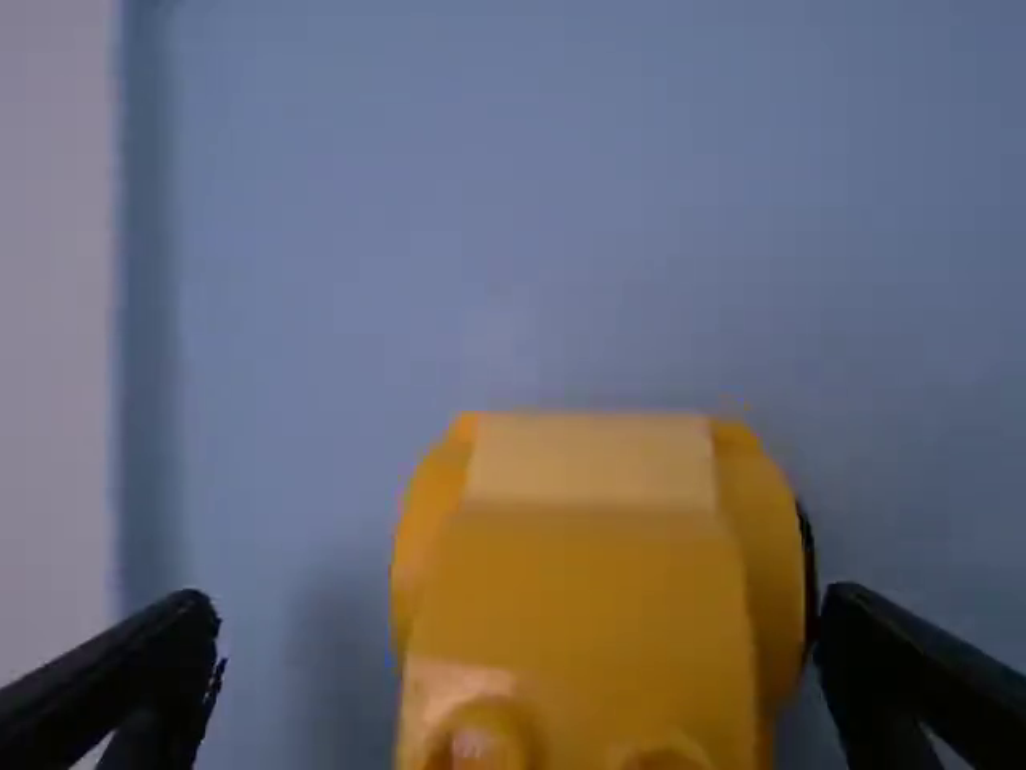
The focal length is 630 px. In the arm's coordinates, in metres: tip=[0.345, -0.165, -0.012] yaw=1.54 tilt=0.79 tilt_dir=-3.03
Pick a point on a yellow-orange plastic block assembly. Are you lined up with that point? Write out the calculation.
Yellow-orange plastic block assembly: pixel (646, 653)
Where the gripper would land if lowered vertically: (519, 623)
Offset right in the image: about 0.017 m
Offset up in the image: about -0.002 m
Image right, in the arm's axes = (cos(yaw), sin(yaw)) = (cos(1.54), sin(1.54)) = (0.031, 1.000)
Image up, in the arm's axes = (-sin(yaw), cos(yaw)) = (-1.000, 0.031)
Move = offset right * image right + offset up * image up = 0.017 * (0.031, 1.000) + (-0.002) * (-1.000, 0.031) = (0.003, 0.017) m
New position = tip + move = (0.345, -0.165) + (0.003, 0.017) = (0.348, -0.148) m
Distance to move = sqrt(0.003^2 + 0.017^2) = 0.017 m
Lined up (within 0.02 m)? 0.017 < 0.02, so yes
